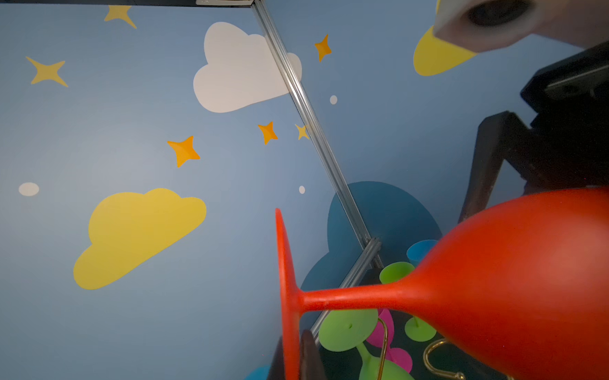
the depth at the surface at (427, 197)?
71.6 centimetres or so.
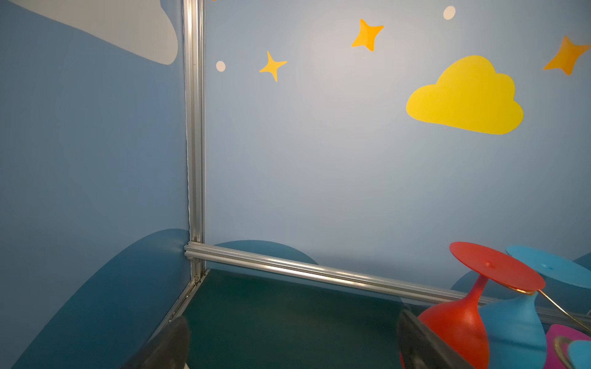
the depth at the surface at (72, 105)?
26.4 centimetres or so.
